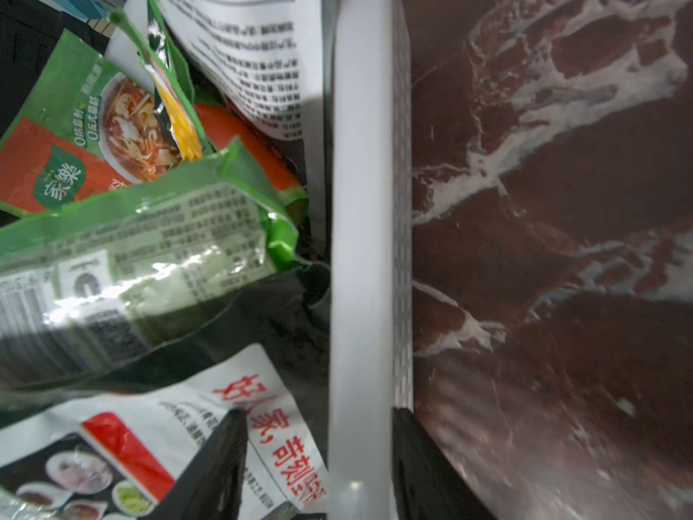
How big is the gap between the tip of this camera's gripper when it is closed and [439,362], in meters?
0.08

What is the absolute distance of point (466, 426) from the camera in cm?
14.6

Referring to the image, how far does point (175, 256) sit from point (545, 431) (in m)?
0.15

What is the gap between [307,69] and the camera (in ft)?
0.26

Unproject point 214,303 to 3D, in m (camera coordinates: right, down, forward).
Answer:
(-0.036, 0.011, 0.077)

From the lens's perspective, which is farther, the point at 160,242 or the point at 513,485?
the point at 513,485

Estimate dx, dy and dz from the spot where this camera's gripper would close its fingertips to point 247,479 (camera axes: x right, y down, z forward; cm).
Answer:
(-2.6, 2.3, 0.5)

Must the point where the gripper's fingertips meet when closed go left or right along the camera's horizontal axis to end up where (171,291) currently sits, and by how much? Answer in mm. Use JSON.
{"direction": "left", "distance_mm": 36}

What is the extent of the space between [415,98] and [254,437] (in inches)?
6.85

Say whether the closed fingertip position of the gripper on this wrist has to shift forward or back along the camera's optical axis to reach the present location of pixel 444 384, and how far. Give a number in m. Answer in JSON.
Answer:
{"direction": "forward", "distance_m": 0.058}

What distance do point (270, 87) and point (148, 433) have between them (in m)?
0.10

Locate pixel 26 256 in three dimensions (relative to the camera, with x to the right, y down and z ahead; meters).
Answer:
(-0.086, -0.001, 0.069)

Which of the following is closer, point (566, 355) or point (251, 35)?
point (251, 35)

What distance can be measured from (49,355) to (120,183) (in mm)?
231

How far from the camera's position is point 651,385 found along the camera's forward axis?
0.11 metres

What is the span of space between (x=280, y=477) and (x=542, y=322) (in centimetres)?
11.9

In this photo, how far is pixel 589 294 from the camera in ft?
0.41

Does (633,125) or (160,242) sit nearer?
(160,242)

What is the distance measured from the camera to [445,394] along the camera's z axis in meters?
0.15

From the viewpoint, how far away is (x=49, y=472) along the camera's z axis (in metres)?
0.07

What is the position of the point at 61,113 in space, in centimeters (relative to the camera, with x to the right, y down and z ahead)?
(-25.0, -12.0, 22.8)

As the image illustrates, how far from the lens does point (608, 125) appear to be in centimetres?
12.3

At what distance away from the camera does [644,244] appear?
11.6 centimetres

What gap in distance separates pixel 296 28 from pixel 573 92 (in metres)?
0.12

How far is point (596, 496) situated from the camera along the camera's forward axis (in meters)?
0.12
